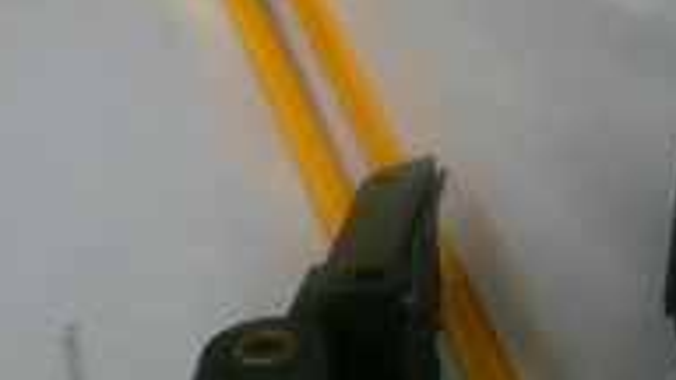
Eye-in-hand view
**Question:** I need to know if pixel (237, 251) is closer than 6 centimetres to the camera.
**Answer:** no

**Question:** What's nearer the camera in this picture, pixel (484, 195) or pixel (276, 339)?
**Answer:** pixel (276, 339)

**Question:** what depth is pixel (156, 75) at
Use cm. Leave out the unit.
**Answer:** 14.8

